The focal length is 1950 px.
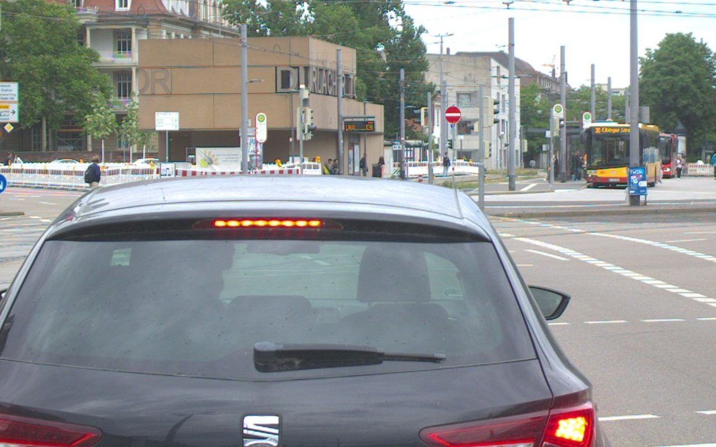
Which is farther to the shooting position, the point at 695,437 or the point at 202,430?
the point at 695,437

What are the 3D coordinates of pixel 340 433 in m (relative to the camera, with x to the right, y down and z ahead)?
(-0.04, 0.44, 4.16)

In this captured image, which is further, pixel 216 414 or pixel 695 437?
pixel 695 437

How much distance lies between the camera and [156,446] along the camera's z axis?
4.22 m

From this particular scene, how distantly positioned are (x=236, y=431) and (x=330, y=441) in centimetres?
21

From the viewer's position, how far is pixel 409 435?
431 centimetres

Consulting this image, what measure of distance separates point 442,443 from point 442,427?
0.17 feet

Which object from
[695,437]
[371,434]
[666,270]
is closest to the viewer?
[371,434]

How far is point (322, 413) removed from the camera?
13.8 ft

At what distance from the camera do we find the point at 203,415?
4184 millimetres

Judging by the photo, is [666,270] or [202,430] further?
[666,270]

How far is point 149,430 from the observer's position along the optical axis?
4.25 meters

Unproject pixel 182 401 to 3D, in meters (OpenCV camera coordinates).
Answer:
(-0.38, 0.39, 4.28)

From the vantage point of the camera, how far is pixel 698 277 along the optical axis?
84.8 ft

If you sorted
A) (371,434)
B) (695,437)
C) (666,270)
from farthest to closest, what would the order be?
(666,270) > (695,437) > (371,434)

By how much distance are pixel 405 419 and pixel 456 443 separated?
0.12m

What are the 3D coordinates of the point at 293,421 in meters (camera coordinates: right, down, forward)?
(-0.14, 0.42, 4.20)

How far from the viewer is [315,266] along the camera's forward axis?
15.0 feet

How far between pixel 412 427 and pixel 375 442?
0.12m

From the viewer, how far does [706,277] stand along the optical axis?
25.8 meters

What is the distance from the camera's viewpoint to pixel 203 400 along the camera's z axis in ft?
13.7

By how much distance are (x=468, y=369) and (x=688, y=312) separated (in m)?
16.4

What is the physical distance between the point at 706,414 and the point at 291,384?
8.13 meters
